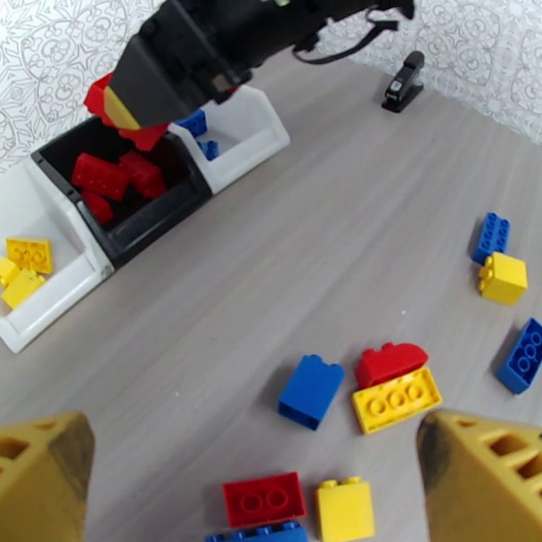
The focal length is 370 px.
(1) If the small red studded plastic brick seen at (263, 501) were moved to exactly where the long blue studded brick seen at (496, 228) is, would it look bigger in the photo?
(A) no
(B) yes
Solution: A
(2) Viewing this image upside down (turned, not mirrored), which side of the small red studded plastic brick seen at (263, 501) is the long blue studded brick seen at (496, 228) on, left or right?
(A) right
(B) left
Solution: B
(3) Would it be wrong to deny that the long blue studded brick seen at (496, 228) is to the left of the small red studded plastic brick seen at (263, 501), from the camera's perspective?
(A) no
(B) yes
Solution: A
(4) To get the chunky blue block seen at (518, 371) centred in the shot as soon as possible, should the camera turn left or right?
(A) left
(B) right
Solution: B
